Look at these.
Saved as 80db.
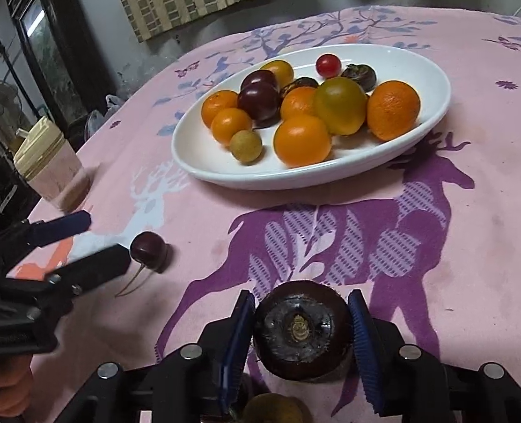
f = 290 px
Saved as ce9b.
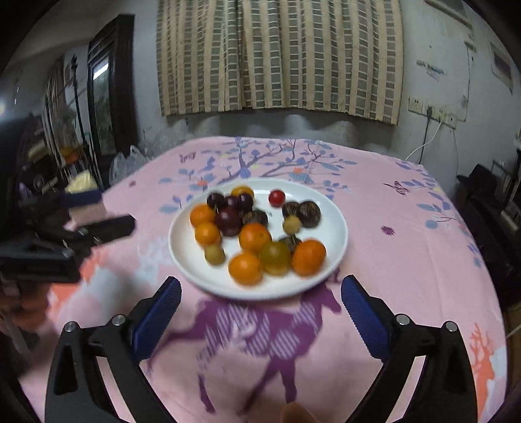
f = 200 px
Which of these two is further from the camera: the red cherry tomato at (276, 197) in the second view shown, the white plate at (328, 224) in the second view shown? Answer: The red cherry tomato
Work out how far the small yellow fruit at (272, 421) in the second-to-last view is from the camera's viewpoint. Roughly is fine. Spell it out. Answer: Nine centimetres
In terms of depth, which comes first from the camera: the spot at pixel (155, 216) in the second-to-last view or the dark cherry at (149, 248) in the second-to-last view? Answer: The dark cherry at (149, 248) in the second-to-last view
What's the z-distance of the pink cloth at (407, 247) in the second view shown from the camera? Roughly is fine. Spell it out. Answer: Twenty-six centimetres
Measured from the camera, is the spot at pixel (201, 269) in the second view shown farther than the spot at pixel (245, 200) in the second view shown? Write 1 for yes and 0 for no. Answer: 0
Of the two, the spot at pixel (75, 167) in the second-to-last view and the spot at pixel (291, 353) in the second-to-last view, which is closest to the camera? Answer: The spot at pixel (291, 353) in the second-to-last view
